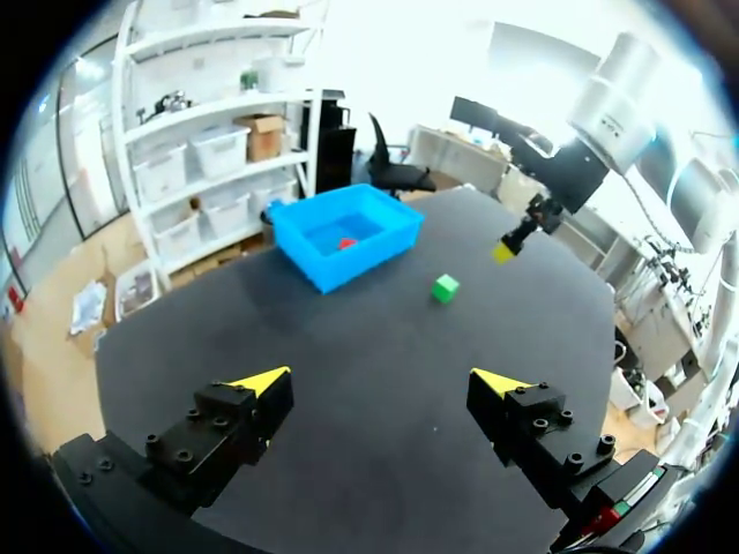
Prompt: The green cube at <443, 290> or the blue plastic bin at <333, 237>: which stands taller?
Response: the blue plastic bin

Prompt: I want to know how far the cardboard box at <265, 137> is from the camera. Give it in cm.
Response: 106.4 centimetres

